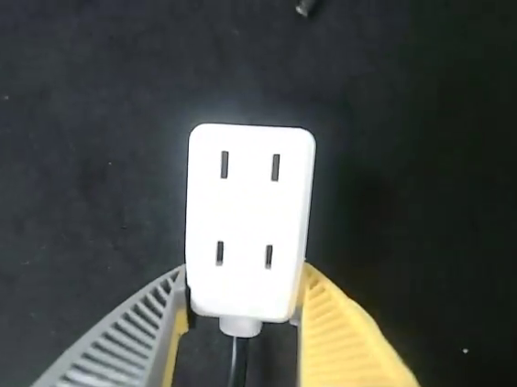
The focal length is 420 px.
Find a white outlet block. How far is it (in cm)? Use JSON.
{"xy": [249, 220], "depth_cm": 10.3}
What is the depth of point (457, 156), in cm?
12.2
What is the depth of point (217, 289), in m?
0.108
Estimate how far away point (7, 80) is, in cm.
15.5
